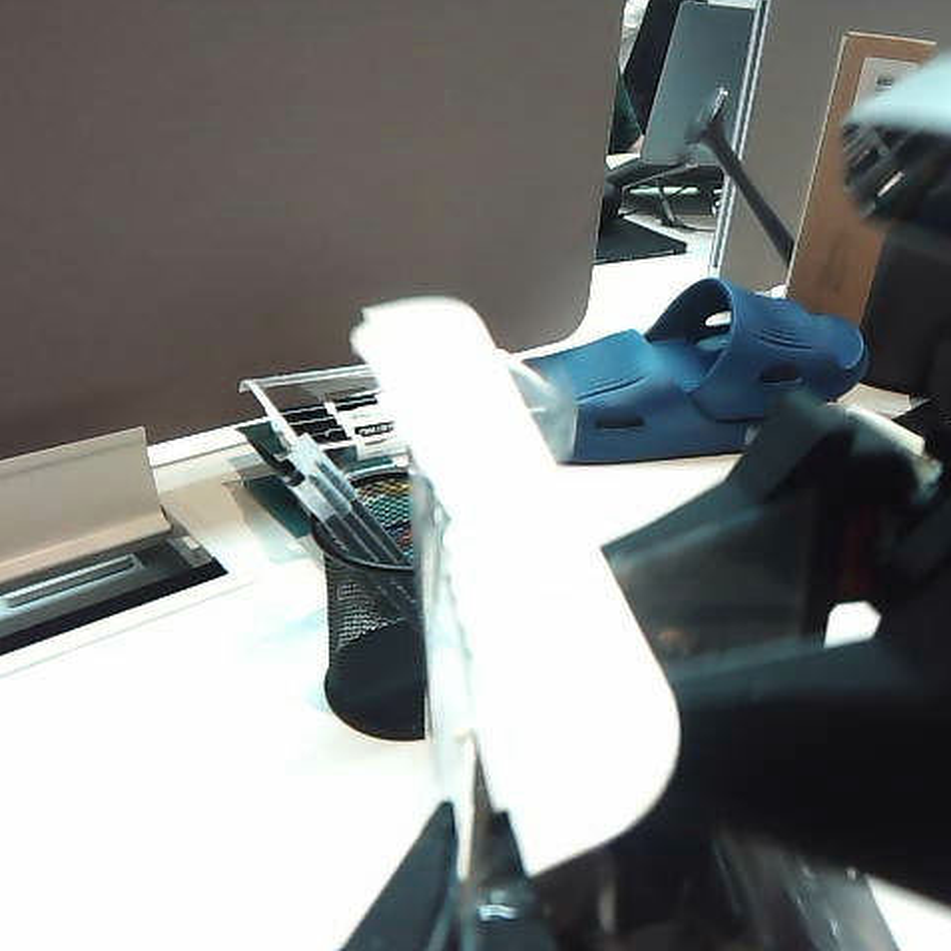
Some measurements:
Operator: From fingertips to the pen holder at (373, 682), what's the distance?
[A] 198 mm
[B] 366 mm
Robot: B
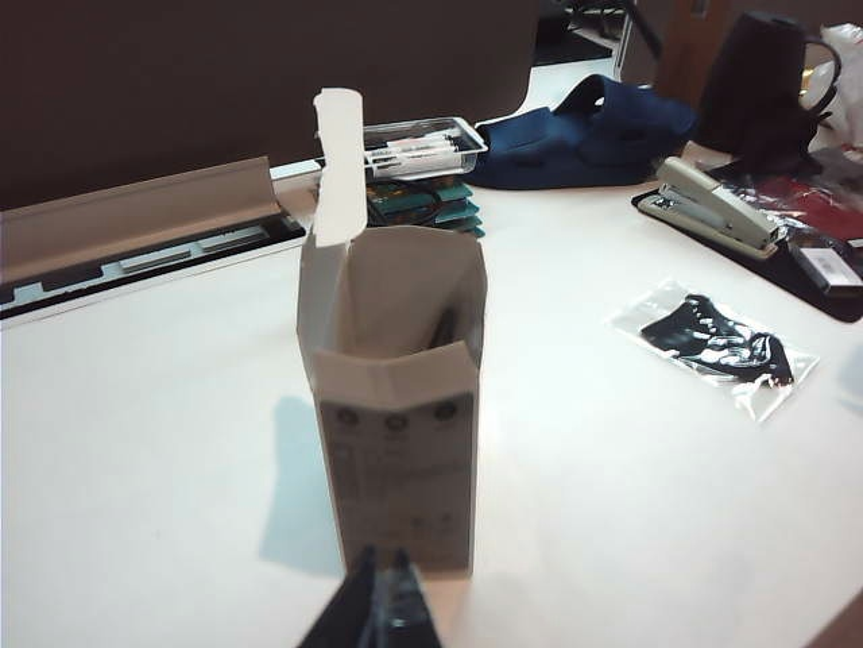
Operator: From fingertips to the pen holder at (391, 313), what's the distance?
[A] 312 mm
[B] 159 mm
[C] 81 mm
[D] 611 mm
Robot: A
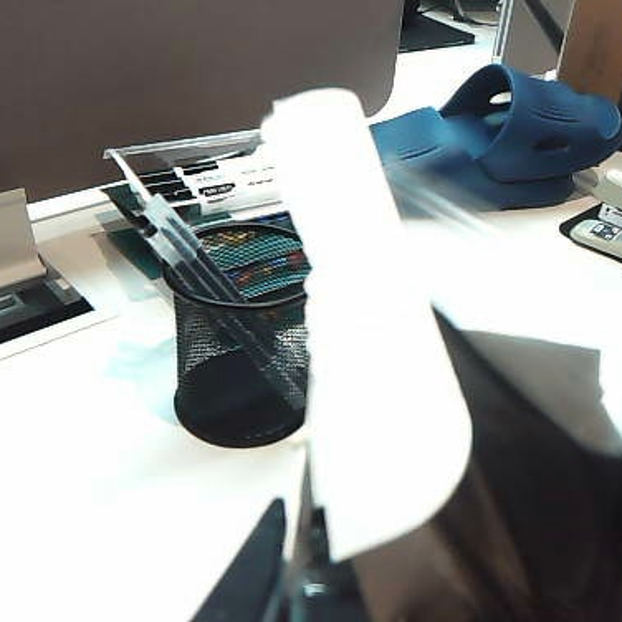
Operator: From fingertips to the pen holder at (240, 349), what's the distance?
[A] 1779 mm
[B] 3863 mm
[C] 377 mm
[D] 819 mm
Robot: C
